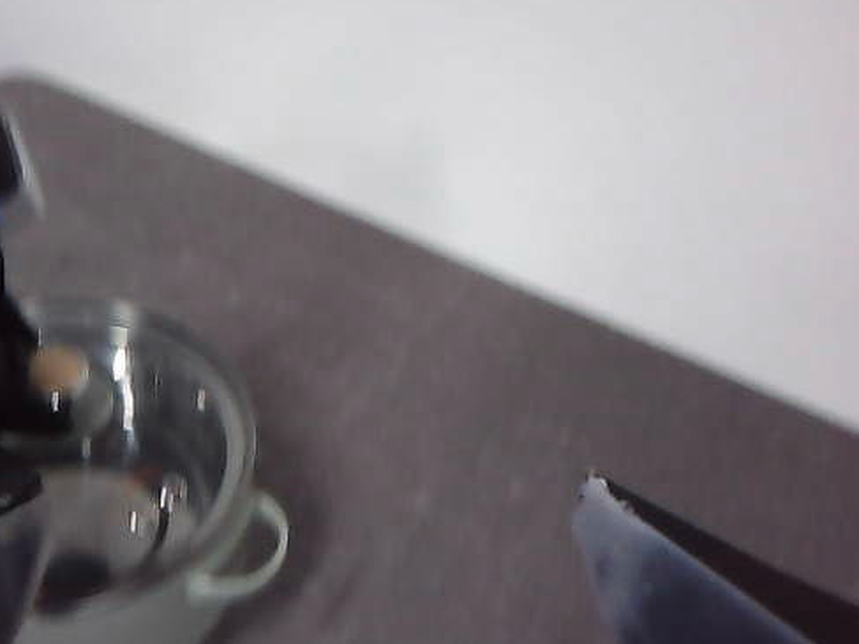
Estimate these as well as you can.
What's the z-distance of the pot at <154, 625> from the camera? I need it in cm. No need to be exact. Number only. 44
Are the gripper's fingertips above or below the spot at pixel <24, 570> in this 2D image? above
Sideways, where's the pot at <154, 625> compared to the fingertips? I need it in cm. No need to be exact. 9 left
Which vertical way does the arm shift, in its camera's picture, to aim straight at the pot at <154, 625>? down
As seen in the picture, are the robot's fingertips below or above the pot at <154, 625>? above
